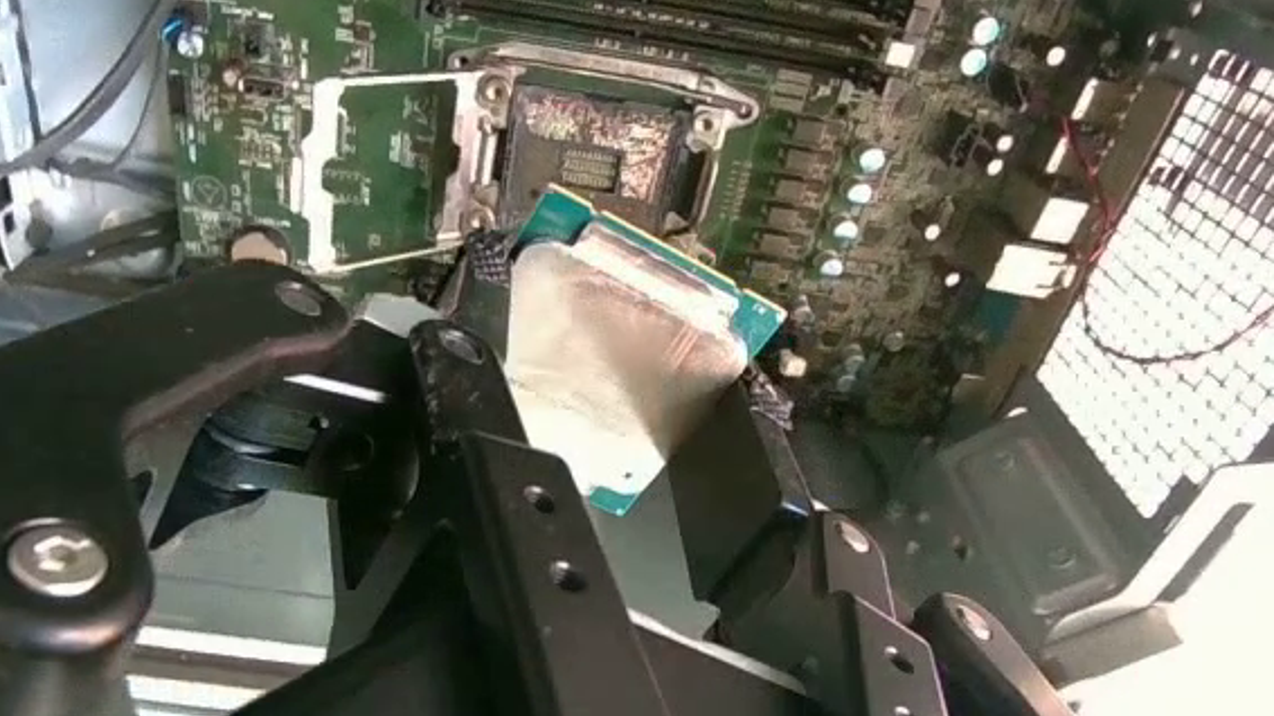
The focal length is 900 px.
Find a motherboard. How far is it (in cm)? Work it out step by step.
Pixel: (782, 66)
Edge pixels: (178, 148), (1018, 148)
Apparent span = 1018 - 178 = 840 px
True span ≈ 28.1 cm
Depth = focal length · true span / apparent span = 900 · 28.1 / 840 = 30.1 cm
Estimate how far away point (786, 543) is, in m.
0.121
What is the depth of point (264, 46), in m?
0.284
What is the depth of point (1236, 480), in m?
0.211
